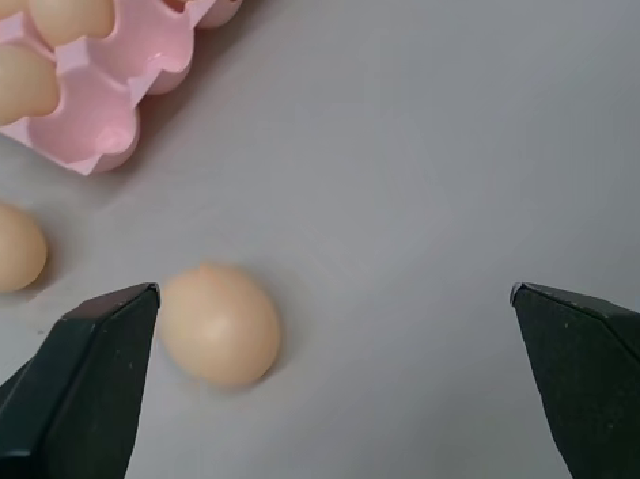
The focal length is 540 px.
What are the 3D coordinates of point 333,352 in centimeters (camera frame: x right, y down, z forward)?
(0.5, 4.1, 19.4)

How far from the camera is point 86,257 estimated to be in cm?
22.8

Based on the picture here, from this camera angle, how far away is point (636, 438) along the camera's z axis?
0.070 m

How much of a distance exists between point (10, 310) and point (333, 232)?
143 mm

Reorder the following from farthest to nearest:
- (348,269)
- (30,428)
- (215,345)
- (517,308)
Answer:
(348,269) > (215,345) > (517,308) > (30,428)

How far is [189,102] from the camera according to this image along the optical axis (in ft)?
0.852

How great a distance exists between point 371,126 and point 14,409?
0.199 meters

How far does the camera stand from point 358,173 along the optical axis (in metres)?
0.227

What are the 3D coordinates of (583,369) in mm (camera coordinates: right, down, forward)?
(40, 20, 83)

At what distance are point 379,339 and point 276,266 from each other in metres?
0.050

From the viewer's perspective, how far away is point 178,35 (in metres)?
0.252

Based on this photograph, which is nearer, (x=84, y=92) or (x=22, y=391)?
(x=22, y=391)

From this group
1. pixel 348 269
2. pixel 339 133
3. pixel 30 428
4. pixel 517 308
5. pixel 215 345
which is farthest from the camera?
pixel 339 133

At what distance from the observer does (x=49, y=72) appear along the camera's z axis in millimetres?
241

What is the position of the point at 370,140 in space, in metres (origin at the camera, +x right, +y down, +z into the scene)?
(0.021, -0.042, 0.234)

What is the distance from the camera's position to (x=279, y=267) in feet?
0.698

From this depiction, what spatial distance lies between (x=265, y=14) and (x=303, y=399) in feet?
0.639

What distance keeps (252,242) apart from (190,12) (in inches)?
4.25

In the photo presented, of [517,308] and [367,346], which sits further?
[367,346]

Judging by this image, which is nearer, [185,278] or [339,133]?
[185,278]

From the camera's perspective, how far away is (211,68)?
267 mm

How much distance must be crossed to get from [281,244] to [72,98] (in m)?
0.120

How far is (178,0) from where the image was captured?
256mm
